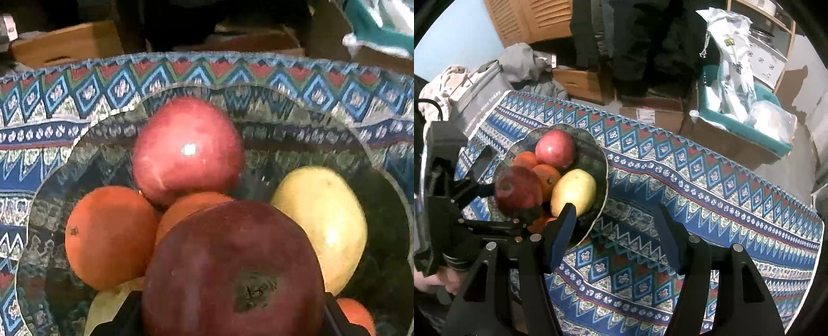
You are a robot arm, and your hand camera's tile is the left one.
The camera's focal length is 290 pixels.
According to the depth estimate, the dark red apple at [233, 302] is 0.07 m from the camera.
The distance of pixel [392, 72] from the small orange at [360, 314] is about 0.24 m.
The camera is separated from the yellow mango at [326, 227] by 0.13 m.
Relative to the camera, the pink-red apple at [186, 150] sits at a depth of 0.16 m.
